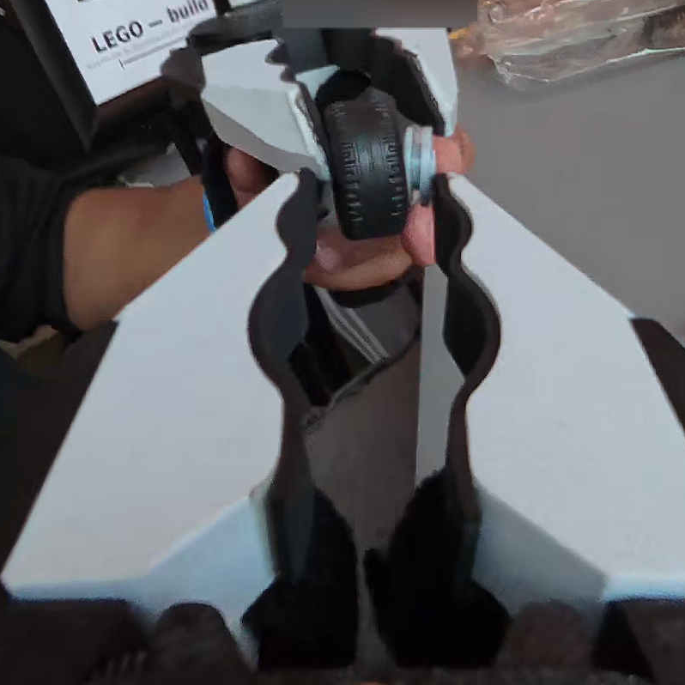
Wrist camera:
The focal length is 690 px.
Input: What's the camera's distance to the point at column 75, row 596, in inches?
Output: Approximately 2.7in.
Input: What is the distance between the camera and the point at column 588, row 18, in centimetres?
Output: It's about 45.3cm away.
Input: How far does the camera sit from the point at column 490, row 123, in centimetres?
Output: It's about 45.5cm away.
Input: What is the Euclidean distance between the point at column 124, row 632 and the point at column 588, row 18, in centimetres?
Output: They're about 50.3cm apart.
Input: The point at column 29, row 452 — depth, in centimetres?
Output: The depth is 8.0cm.
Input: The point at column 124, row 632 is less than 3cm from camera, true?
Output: No
